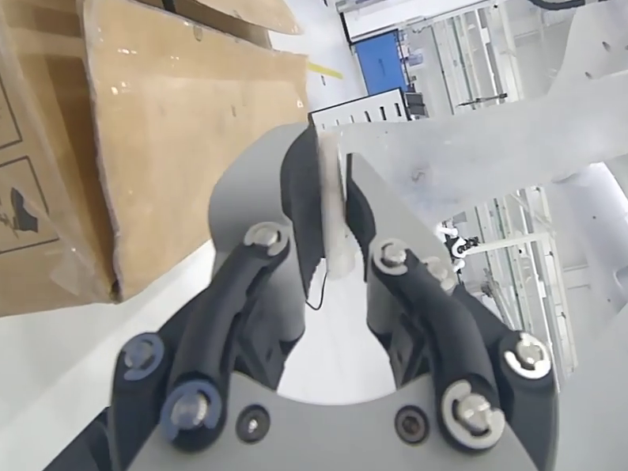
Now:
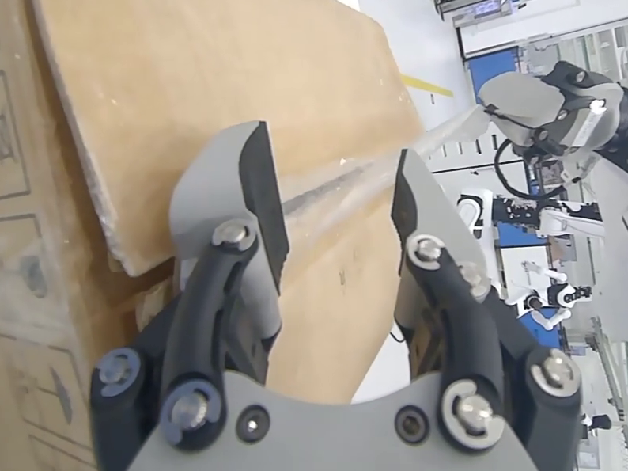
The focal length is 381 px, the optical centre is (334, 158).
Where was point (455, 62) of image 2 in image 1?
[342, 46]
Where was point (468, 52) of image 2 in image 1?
[353, 36]
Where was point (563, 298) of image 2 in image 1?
[456, 249]
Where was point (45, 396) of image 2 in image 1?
out of view
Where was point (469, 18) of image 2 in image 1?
[351, 3]
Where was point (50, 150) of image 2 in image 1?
out of view
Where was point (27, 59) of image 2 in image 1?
out of view
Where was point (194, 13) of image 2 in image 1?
out of view
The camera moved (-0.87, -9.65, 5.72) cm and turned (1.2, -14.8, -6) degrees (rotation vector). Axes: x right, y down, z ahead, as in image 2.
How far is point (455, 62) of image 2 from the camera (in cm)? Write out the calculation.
In image 1: (342, 46)
Lens distortion: small
With the camera's turn undone = (342, 46) rotated by (-1.2, 14.8, 6) degrees = (455, 57)
Shift in y = 57 - 62 = -5 px, too small to triangulate
Estimated depth ≈ 635.3 cm
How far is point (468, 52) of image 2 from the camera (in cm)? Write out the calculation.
In image 1: (353, 36)
Lens distortion: small
With the camera's turn undone = (353, 36) rotated by (-1.2, 14.8, 6) degrees = (468, 47)
Shift in y = 47 - 52 = -5 px, too small to triangulate
Estimated depth ≈ 668.3 cm
